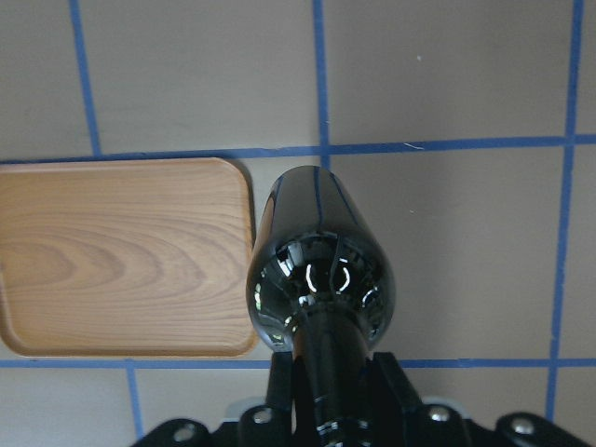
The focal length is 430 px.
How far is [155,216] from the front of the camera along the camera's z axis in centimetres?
47.3

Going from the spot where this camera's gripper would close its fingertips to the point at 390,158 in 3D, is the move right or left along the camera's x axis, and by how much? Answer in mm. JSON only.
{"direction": "right", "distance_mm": 80}

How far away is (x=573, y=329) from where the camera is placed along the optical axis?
46.9cm

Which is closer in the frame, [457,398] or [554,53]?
[554,53]

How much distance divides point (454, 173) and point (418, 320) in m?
0.17

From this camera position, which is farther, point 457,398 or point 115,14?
point 457,398

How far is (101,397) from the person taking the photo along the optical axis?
0.53m

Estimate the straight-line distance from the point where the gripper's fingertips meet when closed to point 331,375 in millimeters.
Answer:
19

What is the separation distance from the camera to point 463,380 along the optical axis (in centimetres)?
48.9

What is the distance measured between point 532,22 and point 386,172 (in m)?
0.19

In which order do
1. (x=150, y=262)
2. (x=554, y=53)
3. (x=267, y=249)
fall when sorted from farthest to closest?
(x=150, y=262) > (x=554, y=53) > (x=267, y=249)

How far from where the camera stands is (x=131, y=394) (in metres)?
0.52

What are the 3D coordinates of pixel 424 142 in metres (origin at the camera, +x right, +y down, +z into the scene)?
(0.126, -0.085, 0.439)

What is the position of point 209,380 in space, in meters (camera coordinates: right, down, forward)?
(-0.108, 0.184, 0.511)

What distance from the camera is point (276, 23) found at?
0.42 meters

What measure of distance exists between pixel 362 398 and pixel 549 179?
1.300 ft

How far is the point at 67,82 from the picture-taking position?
45.0cm

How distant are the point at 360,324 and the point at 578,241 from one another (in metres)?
0.38

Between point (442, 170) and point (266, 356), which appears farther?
point (266, 356)

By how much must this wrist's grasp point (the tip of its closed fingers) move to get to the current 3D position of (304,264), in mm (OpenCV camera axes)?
(-10, -40, 35)

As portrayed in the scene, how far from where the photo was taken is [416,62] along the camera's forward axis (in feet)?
1.39

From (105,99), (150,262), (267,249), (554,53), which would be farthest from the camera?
(150,262)

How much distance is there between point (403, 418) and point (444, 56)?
391mm

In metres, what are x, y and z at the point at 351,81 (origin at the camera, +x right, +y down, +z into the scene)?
(0.051, -0.144, 0.432)

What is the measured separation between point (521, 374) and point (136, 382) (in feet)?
1.47

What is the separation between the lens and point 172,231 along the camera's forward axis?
47.5 centimetres

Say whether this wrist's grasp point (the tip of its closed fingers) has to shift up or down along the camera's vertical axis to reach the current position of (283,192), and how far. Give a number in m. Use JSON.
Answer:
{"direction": "up", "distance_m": 0.079}
